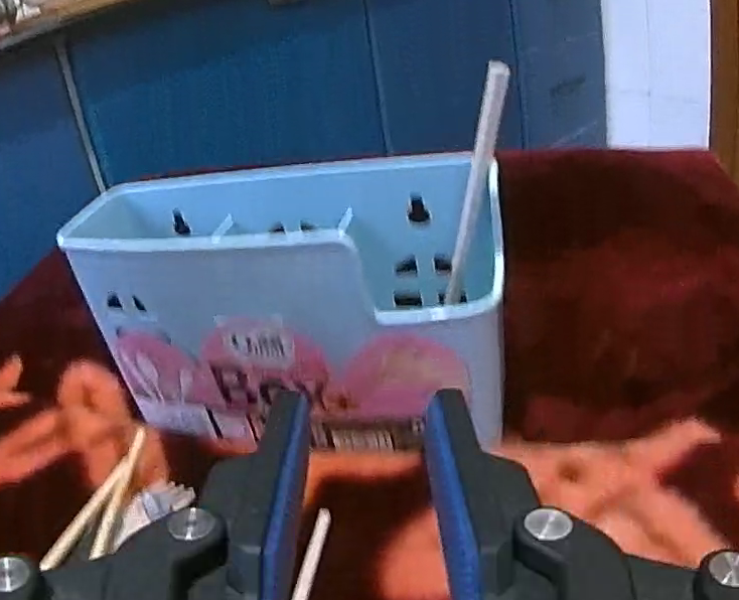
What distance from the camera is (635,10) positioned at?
4.182 feet

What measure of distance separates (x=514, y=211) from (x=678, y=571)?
0.376m

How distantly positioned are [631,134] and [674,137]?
0.123 metres

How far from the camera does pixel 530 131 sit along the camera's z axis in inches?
50.16

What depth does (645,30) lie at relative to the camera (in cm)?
128.7

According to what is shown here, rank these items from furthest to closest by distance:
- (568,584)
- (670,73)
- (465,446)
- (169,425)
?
1. (670,73)
2. (169,425)
3. (465,446)
4. (568,584)

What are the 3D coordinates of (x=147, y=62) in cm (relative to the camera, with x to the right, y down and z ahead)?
(-27.9, -29.3, 69.6)

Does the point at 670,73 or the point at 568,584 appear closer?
the point at 568,584

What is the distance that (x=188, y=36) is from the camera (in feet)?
2.358

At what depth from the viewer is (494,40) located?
3.622ft

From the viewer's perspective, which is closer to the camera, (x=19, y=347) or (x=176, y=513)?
(x=176, y=513)

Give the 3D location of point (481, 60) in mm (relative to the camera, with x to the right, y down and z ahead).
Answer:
(216, -453, 1102)

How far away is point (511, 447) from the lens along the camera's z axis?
25.9 centimetres

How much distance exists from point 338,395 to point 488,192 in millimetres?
103

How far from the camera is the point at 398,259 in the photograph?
0.932 ft

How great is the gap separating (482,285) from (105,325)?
17.6cm

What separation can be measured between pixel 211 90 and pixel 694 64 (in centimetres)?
112.1

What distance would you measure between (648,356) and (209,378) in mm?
212

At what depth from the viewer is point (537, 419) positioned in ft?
0.939

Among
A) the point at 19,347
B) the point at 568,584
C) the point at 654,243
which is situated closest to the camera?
the point at 568,584

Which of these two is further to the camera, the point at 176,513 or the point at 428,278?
the point at 428,278

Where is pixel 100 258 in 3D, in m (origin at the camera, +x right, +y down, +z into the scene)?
(-0.116, -0.017, 0.248)

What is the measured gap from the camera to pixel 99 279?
258 mm
